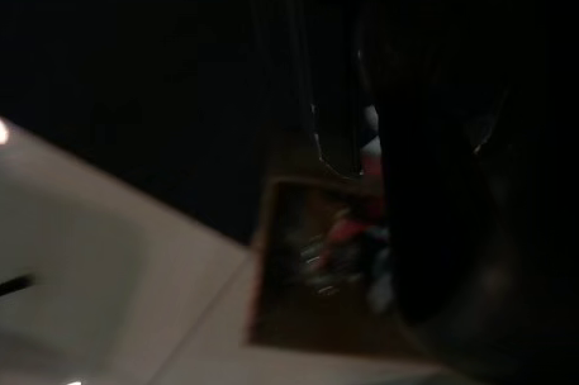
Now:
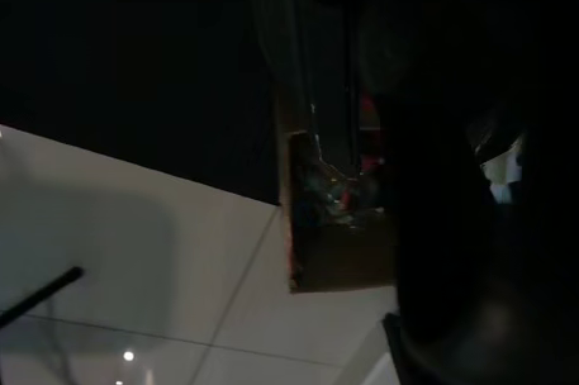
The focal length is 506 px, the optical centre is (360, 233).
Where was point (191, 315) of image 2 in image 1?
[138, 351]
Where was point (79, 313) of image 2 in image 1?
[19, 324]
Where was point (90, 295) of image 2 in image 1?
[37, 307]
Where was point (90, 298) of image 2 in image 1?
[36, 310]
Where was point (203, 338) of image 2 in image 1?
[144, 378]
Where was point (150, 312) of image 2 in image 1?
[95, 338]
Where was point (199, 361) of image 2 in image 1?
out of view
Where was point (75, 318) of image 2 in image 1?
[14, 329]
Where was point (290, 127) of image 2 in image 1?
[280, 170]
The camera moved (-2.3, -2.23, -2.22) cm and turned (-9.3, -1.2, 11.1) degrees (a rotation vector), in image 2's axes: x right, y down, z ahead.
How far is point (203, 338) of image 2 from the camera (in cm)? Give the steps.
Same point in image 1: (144, 378)
Lens distortion: small
With the camera's turn undone = (144, 378) rotated by (9.3, 1.2, -11.1) degrees = (187, 328)
Disparity in x = 187 − 203 = -16 px
Pixels from centre = 187 − 360 = -173 px
Depth = (focal length × move right − pixels from centre × move ahead) ÷ disparity = (506 × (-2.3) − (-173) × (-2.22)) ÷ (-16) = (-1163.8 − 384.06) ÷ (-16) = -1547.86 ÷ (-16) = 96.7 cm
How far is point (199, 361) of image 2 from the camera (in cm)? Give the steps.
Same point in image 1: out of view, so can't triangulate
Depth ≈ 97.8 cm
